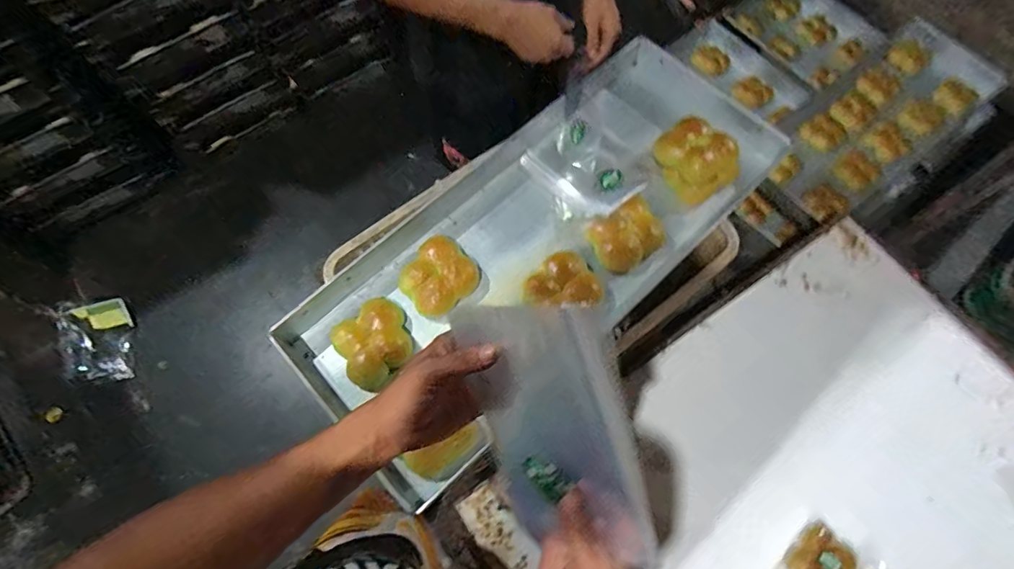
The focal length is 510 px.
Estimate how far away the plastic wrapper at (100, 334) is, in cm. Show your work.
Edge pixels: (100, 300), (100, 382)
Real size ≈ 23.3 cm
Size in the image = 382 - 300 = 82 px
Depth = focal length * real size / size in the image = 510 * 23.3 / 82 = 144.9 cm
